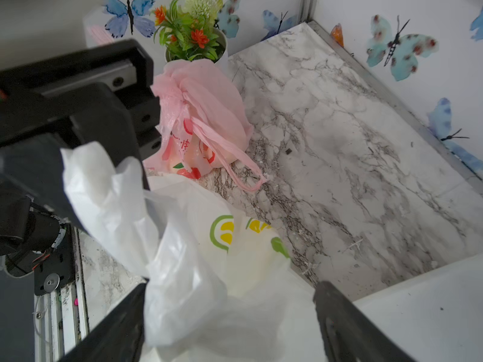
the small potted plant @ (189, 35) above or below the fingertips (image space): Above.
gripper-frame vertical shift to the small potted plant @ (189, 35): Up 5.5 inches.
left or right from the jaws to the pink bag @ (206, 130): Left.
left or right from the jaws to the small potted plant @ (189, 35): Left.
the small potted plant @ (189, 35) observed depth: 13.7 inches.
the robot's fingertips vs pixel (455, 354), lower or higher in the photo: Higher.
